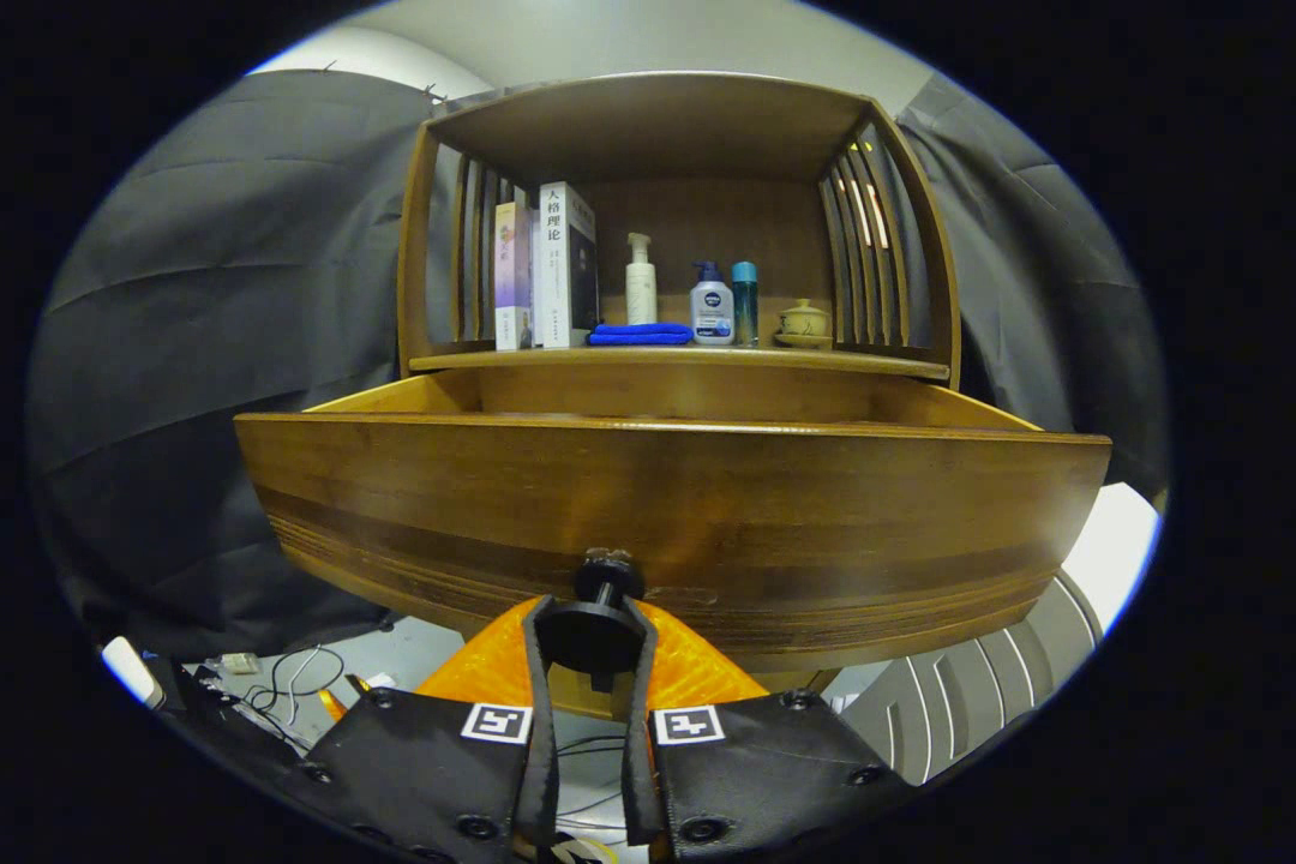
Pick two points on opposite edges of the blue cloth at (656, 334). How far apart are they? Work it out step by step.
Real size ~ 13.5 cm
Edges: (589, 334), (694, 334)
Size in pixels = 694 - 589 = 105 px
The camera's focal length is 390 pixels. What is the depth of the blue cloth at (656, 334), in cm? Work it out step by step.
Distance = focal length * real size / size in pixels = 390 * 13.5 / 105 = 50.1 cm
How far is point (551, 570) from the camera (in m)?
0.159
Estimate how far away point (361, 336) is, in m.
0.804
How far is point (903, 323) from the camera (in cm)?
31.6
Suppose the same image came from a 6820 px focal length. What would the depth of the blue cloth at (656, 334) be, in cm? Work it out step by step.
Distance = focal length * real size / size in pixels = 6820 * 13.5 / 105 = 876.9 cm
